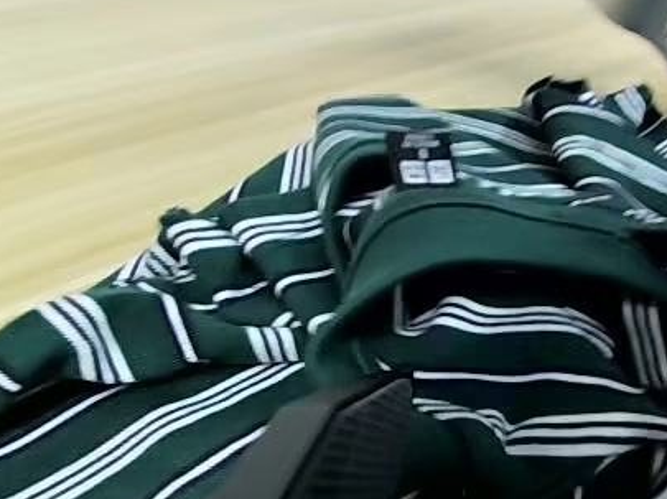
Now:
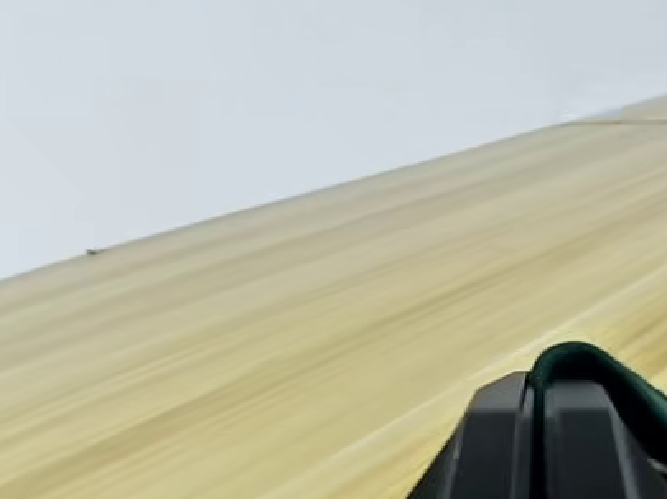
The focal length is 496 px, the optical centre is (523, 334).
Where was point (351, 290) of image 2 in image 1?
out of view
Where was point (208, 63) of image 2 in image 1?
out of view
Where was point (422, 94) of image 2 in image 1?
out of view
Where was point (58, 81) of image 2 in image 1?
out of view
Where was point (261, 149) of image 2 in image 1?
out of view
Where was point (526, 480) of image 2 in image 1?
on the gripper
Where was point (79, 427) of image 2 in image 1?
out of view
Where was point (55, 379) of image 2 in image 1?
out of view
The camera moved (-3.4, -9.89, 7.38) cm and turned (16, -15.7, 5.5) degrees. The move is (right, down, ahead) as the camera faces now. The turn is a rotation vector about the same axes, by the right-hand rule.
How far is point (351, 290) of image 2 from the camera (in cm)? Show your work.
Match in image 1: out of view, so can't triangulate
Depth by eye: about 41.5 cm
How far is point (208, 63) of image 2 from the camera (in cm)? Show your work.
Match in image 1: out of view, so can't triangulate
Depth by eye: about 62.0 cm
